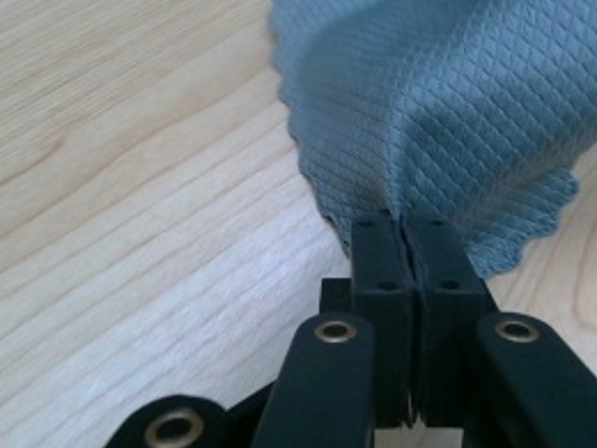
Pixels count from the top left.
1. Tell me which of the spot at pixel [177, 246] and the cloth at [481, 86] sits nearer to the lens. Use a full sentence.
Between the spot at pixel [177, 246] and the cloth at [481, 86], the lens is nearest to the cloth at [481, 86].
2. What distance separates the cloth at [481, 86] from the spot at pixel [177, 246] (cm)? Use a full sentence.
The distance of the cloth at [481, 86] from the spot at pixel [177, 246] is about 7.8 cm.
3. Identify the one closer to the camera: the spot at pixel [51, 122] or the spot at pixel [278, 302]. Use a full sentence.
Of the two, the spot at pixel [51, 122] and the spot at pixel [278, 302], the one nearest the camera is the spot at pixel [278, 302].
